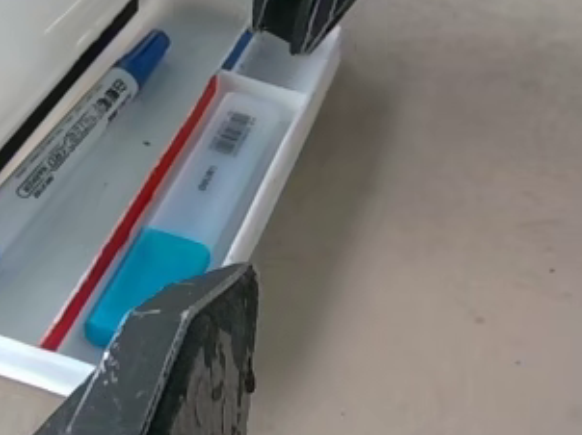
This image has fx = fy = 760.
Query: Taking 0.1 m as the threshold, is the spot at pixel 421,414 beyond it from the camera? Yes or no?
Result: yes
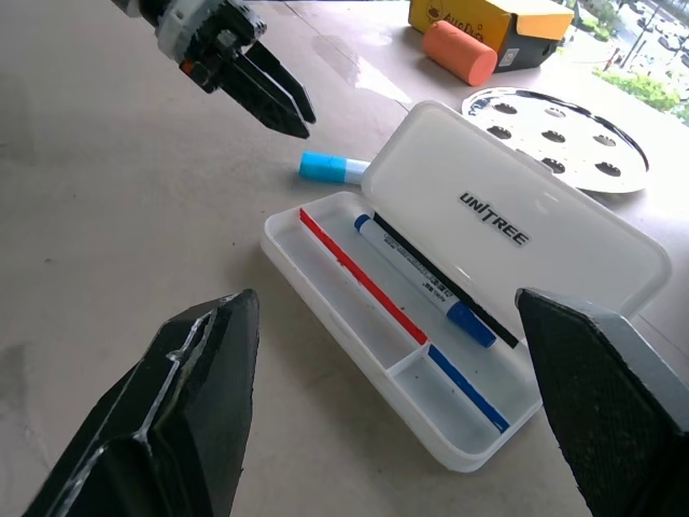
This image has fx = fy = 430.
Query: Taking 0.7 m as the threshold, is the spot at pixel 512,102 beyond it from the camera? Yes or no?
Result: no
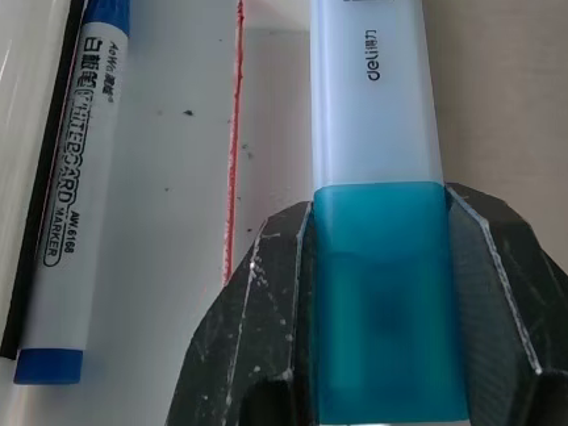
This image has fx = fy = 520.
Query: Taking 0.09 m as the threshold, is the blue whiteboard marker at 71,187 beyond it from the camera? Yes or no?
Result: yes
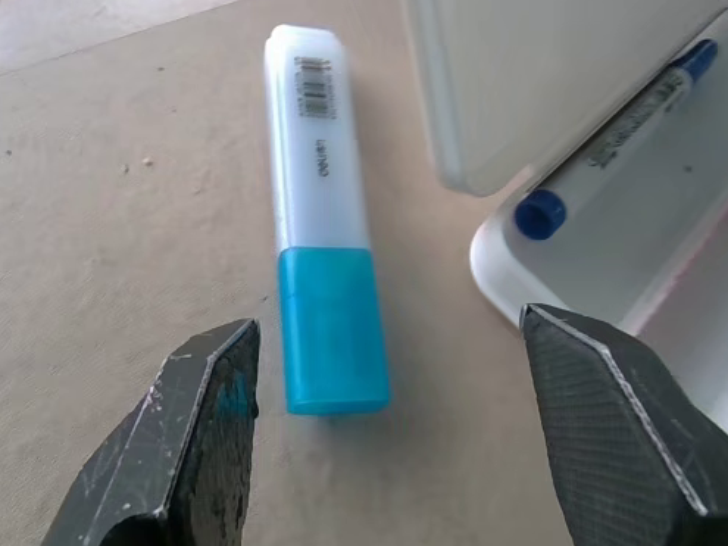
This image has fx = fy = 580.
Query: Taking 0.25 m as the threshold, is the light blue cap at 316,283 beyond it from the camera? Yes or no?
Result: no
